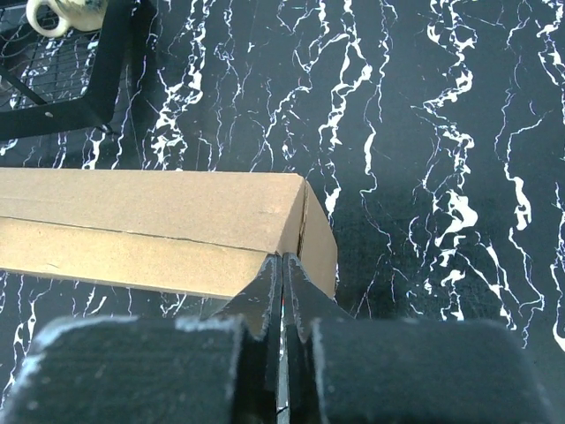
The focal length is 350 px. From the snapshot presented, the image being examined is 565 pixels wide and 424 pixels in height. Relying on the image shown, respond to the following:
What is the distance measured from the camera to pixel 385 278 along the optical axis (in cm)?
32.7

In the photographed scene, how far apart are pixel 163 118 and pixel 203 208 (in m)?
0.309

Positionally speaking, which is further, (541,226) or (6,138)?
(6,138)

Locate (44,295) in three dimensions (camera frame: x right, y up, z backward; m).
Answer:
(-0.287, -0.094, -0.406)

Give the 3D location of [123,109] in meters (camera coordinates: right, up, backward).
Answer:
(-0.223, 0.146, -0.470)

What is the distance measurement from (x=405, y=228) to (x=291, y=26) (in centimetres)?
30.2

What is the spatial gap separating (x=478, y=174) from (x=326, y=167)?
151 mm

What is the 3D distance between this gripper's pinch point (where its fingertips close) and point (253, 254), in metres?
0.027

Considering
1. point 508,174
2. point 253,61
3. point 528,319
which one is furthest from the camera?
point 253,61

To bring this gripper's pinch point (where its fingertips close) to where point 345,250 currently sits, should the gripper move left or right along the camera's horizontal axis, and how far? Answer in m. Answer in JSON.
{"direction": "right", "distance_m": 0.061}

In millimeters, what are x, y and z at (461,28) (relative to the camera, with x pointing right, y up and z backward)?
(201, 214, -392)

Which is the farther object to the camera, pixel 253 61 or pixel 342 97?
pixel 253 61

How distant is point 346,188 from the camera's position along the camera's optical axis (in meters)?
0.363

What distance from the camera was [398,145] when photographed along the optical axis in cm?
36.5

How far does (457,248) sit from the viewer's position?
0.321 meters

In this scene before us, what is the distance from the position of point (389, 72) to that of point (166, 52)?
1.014 ft

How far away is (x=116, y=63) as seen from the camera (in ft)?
1.521

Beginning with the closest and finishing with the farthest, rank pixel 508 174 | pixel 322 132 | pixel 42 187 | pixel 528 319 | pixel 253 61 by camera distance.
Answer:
1. pixel 42 187
2. pixel 528 319
3. pixel 508 174
4. pixel 322 132
5. pixel 253 61

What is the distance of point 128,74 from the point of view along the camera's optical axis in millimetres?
488

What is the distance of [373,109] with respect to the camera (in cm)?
38.4

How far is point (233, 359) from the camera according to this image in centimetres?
3.6

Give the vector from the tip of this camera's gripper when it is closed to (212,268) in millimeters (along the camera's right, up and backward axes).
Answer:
(-36, -8, -27)

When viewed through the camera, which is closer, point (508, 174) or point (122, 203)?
point (122, 203)

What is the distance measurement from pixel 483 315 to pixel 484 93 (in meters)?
0.229

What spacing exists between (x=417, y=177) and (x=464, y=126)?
0.075 metres

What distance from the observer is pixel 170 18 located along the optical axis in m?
0.504

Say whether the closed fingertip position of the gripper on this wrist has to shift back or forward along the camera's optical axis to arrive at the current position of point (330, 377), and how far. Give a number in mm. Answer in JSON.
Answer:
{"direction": "back", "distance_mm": 118}
